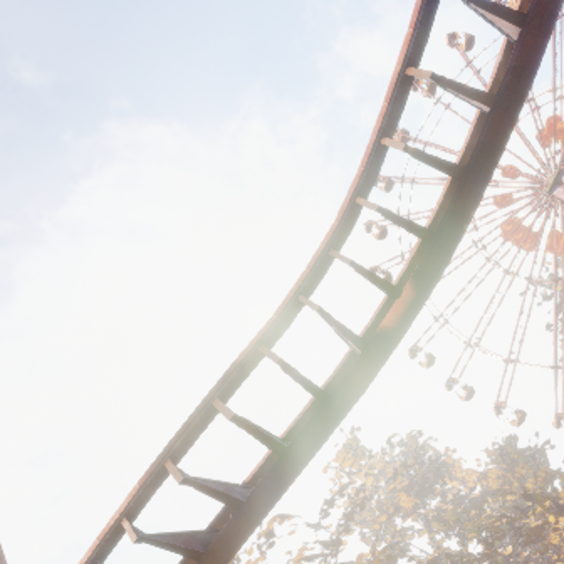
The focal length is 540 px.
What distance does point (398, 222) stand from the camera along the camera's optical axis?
6968mm

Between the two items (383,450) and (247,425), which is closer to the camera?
(247,425)

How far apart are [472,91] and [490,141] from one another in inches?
25.3

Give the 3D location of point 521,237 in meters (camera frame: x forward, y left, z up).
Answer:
(50.66, -22.57, 3.90)

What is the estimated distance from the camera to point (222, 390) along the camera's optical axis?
666 centimetres

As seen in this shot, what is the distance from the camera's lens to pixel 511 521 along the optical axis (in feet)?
138

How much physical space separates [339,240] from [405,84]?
200cm

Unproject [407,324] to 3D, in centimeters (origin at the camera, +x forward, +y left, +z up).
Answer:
(720, -171, -61)

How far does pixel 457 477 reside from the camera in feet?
245

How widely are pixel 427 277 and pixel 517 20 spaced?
3.14 meters

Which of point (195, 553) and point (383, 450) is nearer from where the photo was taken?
point (195, 553)

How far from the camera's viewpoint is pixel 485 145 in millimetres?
6863

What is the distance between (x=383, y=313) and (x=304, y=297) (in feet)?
7.22

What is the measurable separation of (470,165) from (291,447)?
4.32 meters

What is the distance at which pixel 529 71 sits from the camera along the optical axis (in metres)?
6.61

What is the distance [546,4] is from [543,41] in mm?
372

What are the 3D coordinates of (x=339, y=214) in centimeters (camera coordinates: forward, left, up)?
(703, -76, 83)

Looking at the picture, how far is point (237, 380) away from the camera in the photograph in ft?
22.2

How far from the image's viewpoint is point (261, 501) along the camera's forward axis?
6.79 m

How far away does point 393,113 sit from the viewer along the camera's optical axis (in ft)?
22.2
